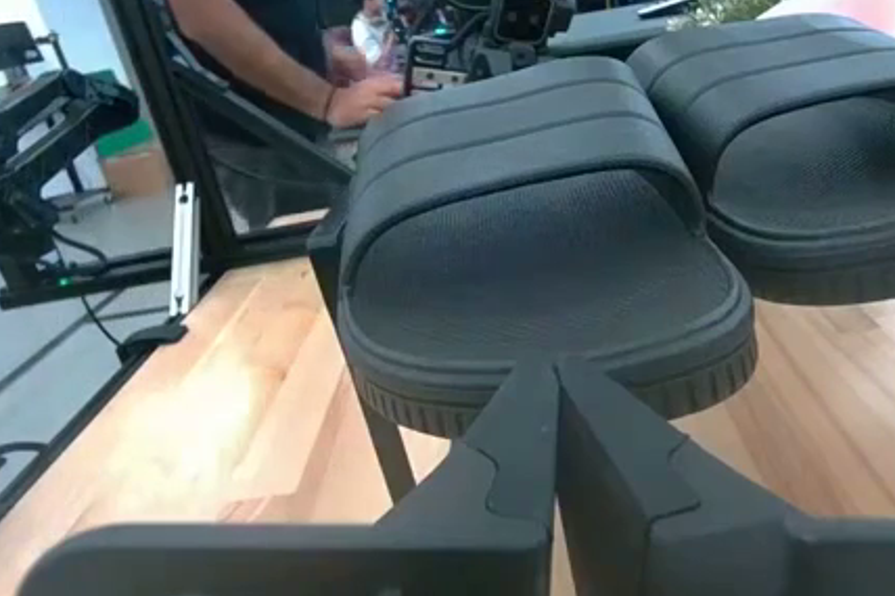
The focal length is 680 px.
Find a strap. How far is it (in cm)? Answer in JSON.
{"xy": [450, 157], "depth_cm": 20.0}
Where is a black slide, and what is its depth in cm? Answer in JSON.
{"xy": [530, 251], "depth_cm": 18.1}
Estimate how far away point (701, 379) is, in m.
0.138
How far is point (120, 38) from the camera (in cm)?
71.0
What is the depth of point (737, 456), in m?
0.359
